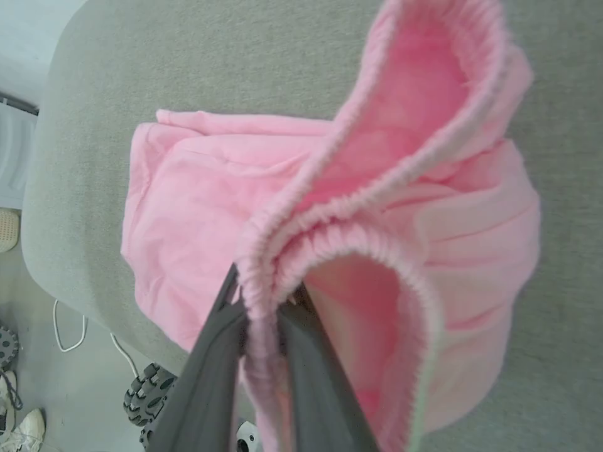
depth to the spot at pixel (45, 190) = 14.2 inches
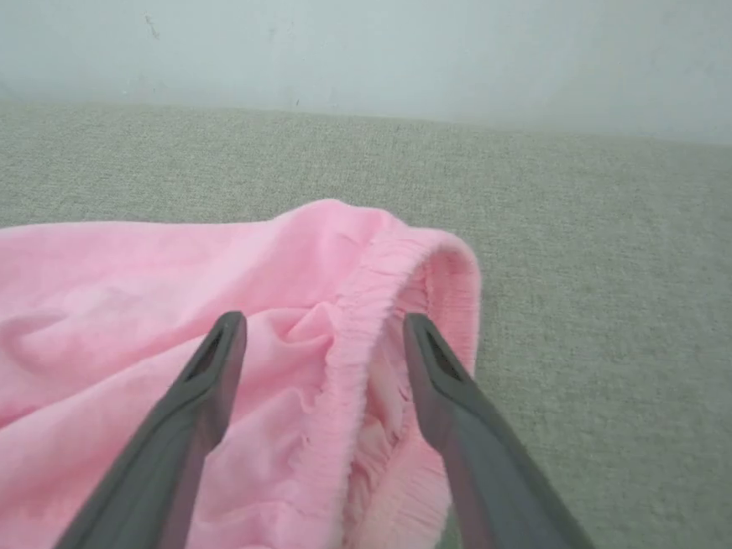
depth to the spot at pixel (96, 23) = 12.9 inches
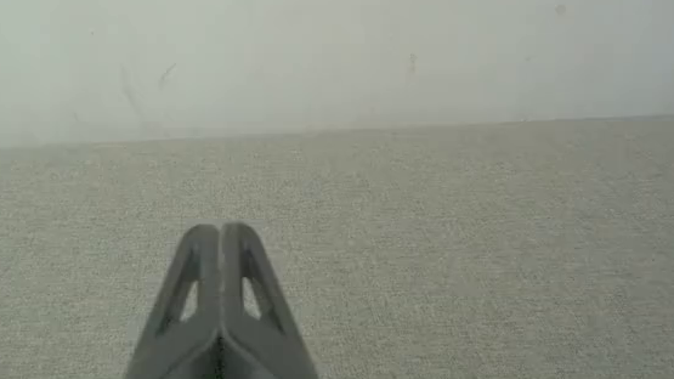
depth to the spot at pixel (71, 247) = 12.5 inches
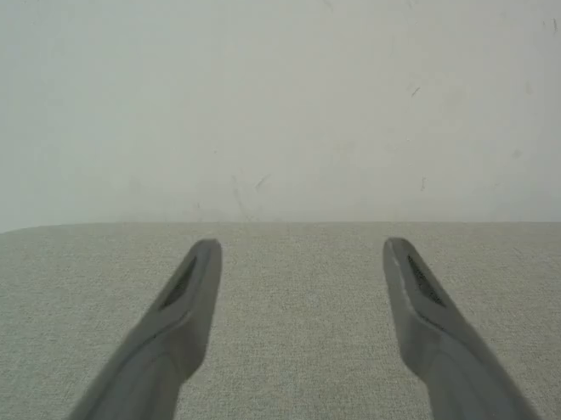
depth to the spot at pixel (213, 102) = 21.4 inches
